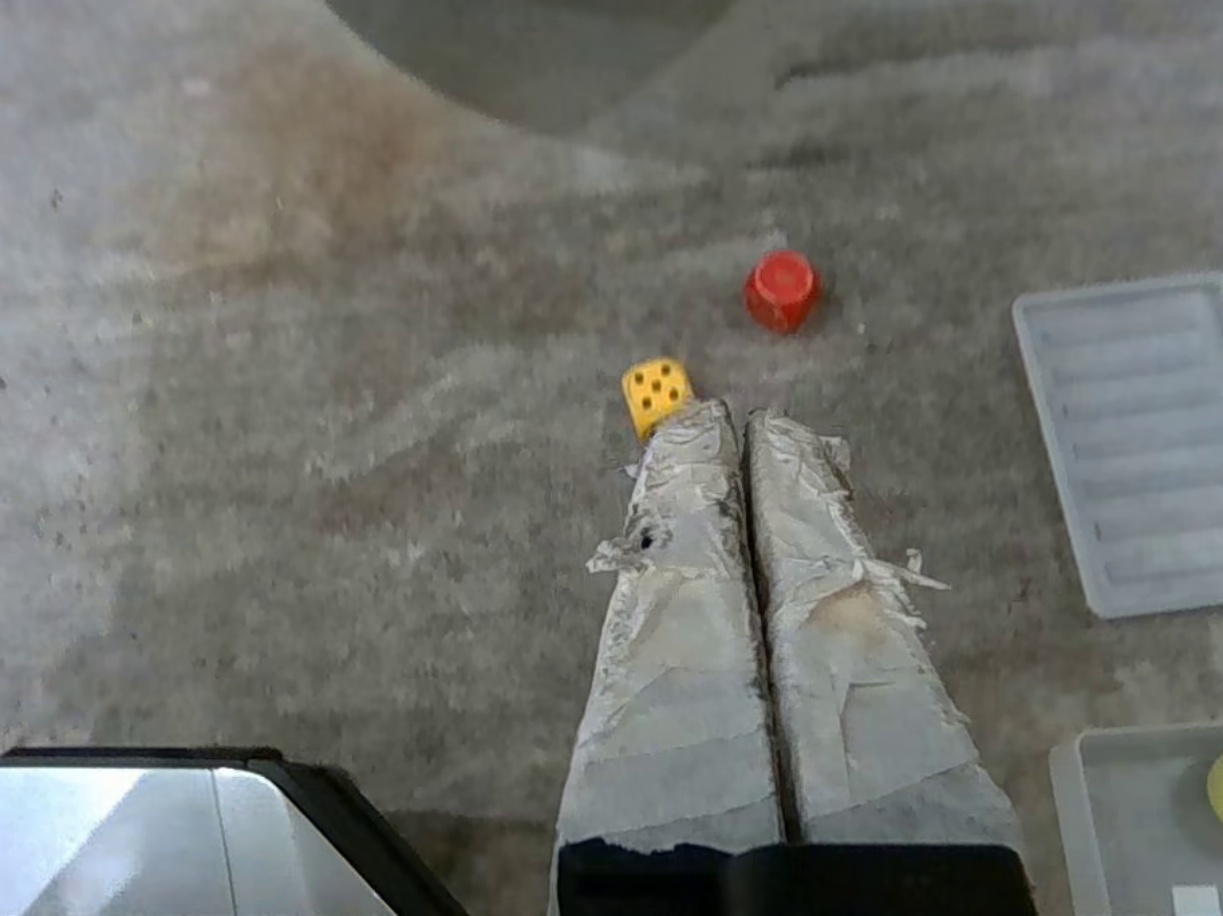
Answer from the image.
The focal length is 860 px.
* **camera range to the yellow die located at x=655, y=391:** 66.8 cm
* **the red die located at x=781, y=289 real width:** 5.8 cm
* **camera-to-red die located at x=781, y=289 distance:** 68.9 cm
